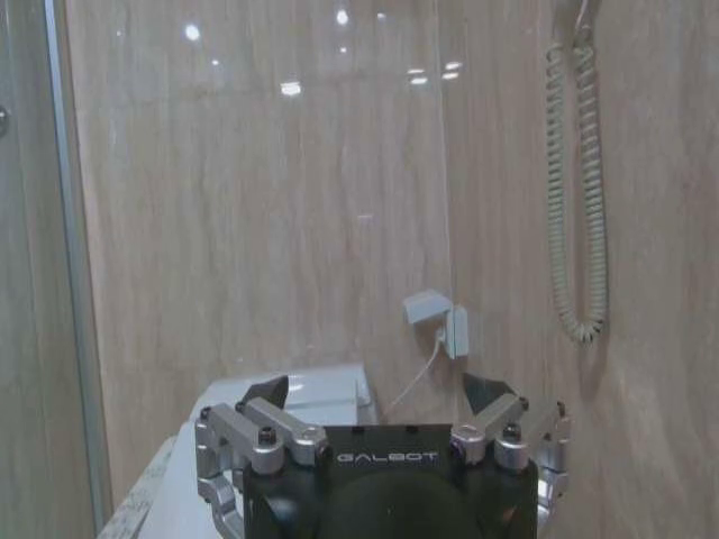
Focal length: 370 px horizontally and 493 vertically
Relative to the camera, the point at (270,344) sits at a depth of 107.0cm.
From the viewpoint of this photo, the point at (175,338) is 106.5cm away.
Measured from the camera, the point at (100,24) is 104.2cm away.
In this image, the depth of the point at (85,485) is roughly 103.6cm.
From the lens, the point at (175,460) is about 71.6cm away.
